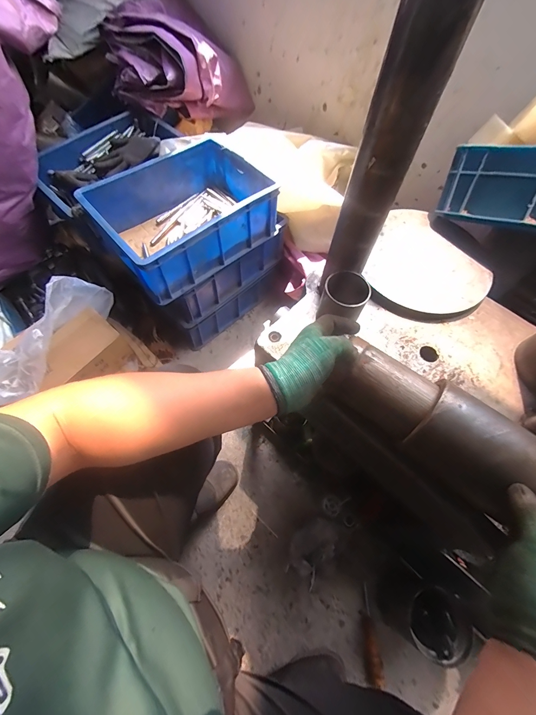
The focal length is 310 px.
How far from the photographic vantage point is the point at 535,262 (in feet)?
2.005

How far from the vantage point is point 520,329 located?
0.549m

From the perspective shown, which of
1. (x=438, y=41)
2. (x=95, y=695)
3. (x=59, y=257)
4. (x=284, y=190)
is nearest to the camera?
(x=95, y=695)

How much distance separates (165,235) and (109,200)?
0.149 metres

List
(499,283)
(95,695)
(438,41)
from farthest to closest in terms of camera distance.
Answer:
(499,283), (438,41), (95,695)

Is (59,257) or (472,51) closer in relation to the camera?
(472,51)

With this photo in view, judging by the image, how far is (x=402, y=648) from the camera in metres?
0.699

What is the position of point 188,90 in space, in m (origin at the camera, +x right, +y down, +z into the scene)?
(-0.218, -0.729, 0.834)

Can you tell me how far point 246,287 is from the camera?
952mm

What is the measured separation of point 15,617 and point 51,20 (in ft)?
3.341

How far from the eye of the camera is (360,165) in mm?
363

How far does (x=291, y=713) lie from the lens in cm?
37.4

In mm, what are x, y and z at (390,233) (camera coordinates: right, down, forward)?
(248, -250, 617)

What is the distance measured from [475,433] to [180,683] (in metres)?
0.382

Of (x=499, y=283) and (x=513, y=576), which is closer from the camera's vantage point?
(x=513, y=576)

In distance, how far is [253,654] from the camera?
670 mm

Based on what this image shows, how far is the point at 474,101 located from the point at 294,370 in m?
0.849

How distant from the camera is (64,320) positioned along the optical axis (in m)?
0.677

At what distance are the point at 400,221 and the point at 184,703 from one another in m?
0.776

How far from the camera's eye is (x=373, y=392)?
39.2cm

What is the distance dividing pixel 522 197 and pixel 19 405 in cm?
79.2

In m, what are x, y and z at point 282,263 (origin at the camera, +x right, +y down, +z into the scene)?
(0.053, -0.334, 1.088)
